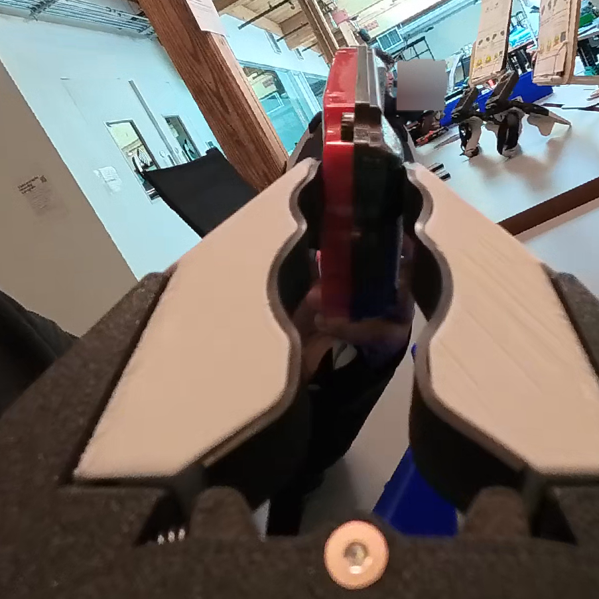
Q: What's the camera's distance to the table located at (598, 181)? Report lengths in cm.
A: 70.0 cm or so.
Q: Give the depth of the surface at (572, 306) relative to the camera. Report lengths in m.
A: It's about 0.084 m away.
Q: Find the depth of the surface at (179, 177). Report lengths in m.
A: 1.410 m from the camera.
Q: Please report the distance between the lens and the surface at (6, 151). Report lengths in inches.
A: Looks like 159.2 in.
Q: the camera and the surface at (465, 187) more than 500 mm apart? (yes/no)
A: yes
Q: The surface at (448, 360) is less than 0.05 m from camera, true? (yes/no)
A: no
